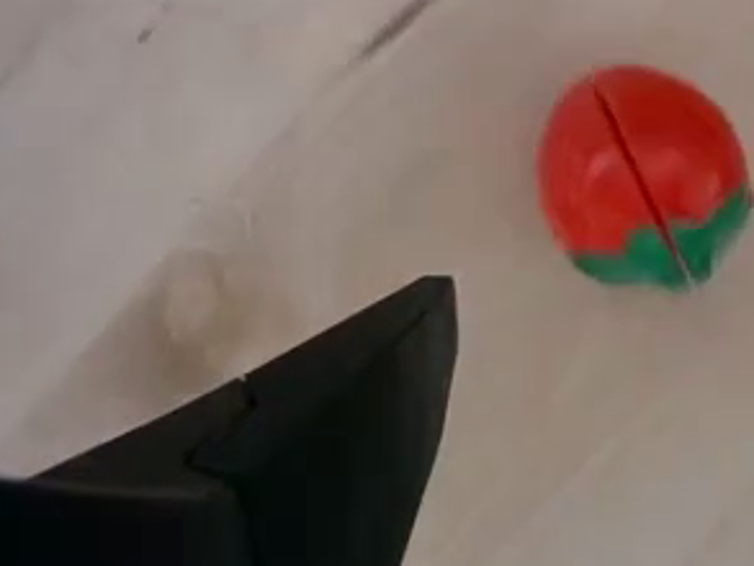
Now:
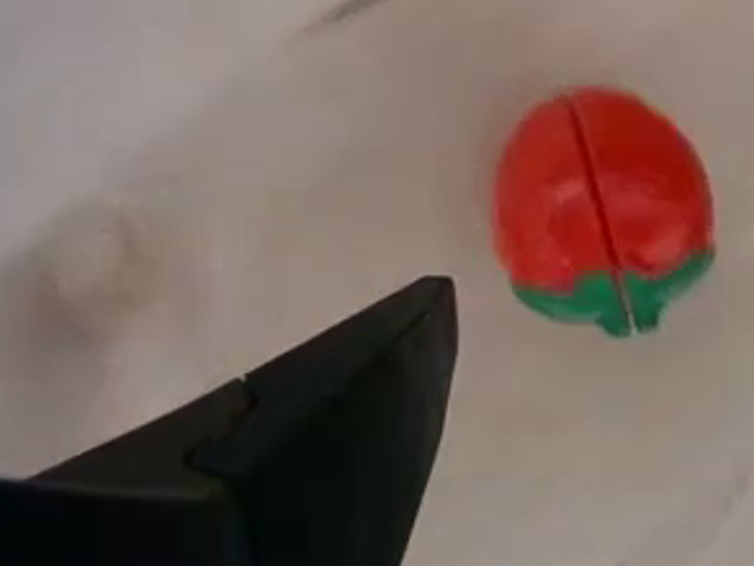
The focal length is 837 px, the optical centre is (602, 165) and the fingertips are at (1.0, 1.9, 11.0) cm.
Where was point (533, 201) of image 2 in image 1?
[574, 177]
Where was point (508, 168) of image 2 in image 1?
[548, 151]
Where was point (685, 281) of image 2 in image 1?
[730, 228]
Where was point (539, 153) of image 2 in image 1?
[572, 132]
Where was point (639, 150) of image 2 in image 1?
[663, 114]
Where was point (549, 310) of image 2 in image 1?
[605, 274]
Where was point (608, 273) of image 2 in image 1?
[655, 233]
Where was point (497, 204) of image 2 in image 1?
[544, 185]
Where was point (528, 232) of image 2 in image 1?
[574, 206]
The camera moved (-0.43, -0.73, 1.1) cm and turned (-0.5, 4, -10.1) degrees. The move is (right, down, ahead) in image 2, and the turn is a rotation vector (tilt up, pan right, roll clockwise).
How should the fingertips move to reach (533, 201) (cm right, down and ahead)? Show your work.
In image 1: (574, 177)
Lens distortion: small
Corrected for the turn = (574, 177) rotated by (0.5, -4, 10.1) degrees = (515, 159)
Parallax in y = 159 − 201 = -42 px
Pixels from centre = 159 − 165 = -6 px
Depth = (focal length × move down − pixels from centre × move ahead) / parallax = (837 × (-0.73) − (-6) × 1.1) / (-42) = (-611.01 − (-6.6)) / (-42) = -604.41 / (-42) = 14.4 cm
Right of the camera = (x − centre x) × depth / focal length = (533 − 602) × 14.4 / 837 = -1.2 cm
Down from the camera = (y − centre y) × depth / focal length = (201 − 165) × 14.4 / 837 = 0.6 cm
From the fingertips = (right, down, depth) − fingertips = (-1.2, 0.6, 14.4) − (1.0, 1.9, 11.0) = (-2.2, -1.3, 3.4) cm
Between the fingers? no
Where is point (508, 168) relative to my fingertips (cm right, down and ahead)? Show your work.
In image 1: (548, 151)
Lens distortion: small
Corrected for the turn = (548, 151) rotated by (0.5, -4, 10.1) degrees = (493, 129)
Parallax in y = 129 − 168 = -39 px
Pixels from centre = 129 − 165 = -36 px
Depth = (focal length × move down − pixels from centre × move ahead) / parallax = (837 × (-0.73) − (-36) × 1.1) / (-39) = (-611.01 − (-39.6)) / (-39) = -571.41 / (-39) = 14.7 cm
Right of the camera = (x − centre x) × depth / focal length = (508 − 602) × 14.7 / 837 = -1.7 cm
Down from the camera = (y − centre y) × depth / focal length = (168 − 165) × 14.7 / 837 = 0.1 cm
From the fingertips = (right, down, depth) − fingertips = (-1.7, 0.1, 14.7) − (1.0, 1.9, 11.0) = (-2.7, -1.8, 3.7) cm
Between the fingers? no
